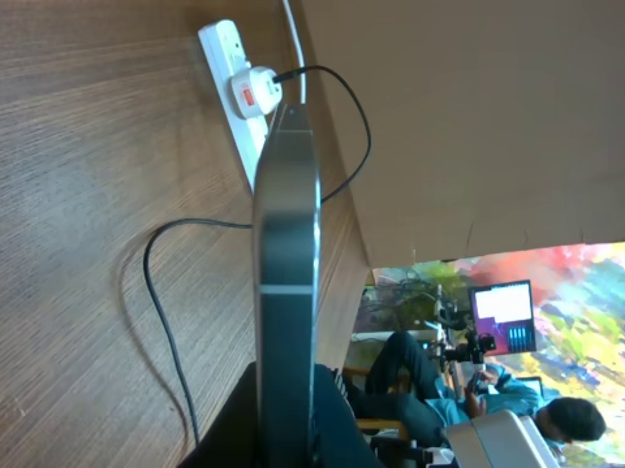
Determine whether the spot at (227, 330) is positioned at a distance of less than 20 cm from the camera. (Y/N)

N

Compare the depth of the spot at (331, 432) and the spot at (232, 29); which is closer to the camera?

Going with the spot at (331, 432).

What distance is the spot at (214, 102) from the camera at, in cm? A rough figure will do.

46 cm or so.

